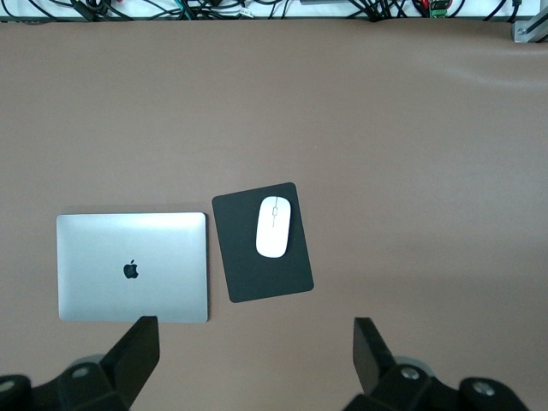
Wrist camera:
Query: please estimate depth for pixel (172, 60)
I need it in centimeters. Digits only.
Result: 64.7
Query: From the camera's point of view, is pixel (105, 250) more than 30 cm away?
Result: Yes.
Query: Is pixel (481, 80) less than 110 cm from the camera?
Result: Yes.
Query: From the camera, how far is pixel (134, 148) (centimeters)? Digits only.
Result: 65.3
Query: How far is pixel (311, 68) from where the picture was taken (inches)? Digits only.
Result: 24.8
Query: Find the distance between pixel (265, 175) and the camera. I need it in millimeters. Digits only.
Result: 635
